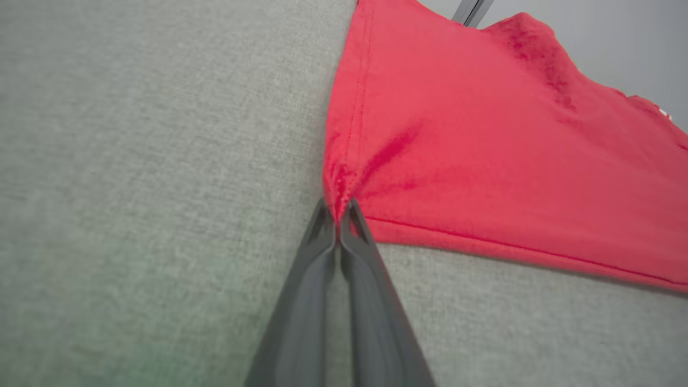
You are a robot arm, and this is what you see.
**Find the depth of the spot at (153, 137). Give it in m. Answer in a sentence.**
In this image, the depth of the spot at (153, 137) is roughly 0.104m.

**How far from the camera would you say the spot at (477, 176) is, in m? Answer in a sentence.**
The z-distance from the camera to the spot at (477, 176) is 0.133m.

**I need the depth offset of the spot at (413, 166) relative to the spot at (219, 260), please. Give it in m. Answer in a sentence.**
Along the optical axis, the spot at (413, 166) is offset behind the spot at (219, 260) by 0.039m.

